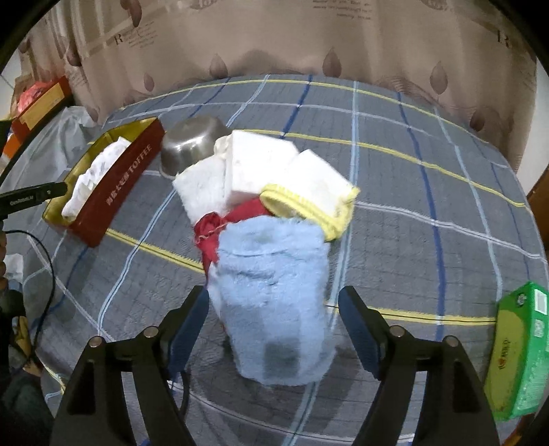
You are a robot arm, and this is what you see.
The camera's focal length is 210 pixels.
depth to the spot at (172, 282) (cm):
17.5
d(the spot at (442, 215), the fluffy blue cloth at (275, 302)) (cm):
21.9
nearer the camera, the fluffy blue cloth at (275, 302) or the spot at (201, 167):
fluffy blue cloth at (275, 302)
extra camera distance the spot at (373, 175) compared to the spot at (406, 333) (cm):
16.2
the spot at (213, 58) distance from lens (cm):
38.9
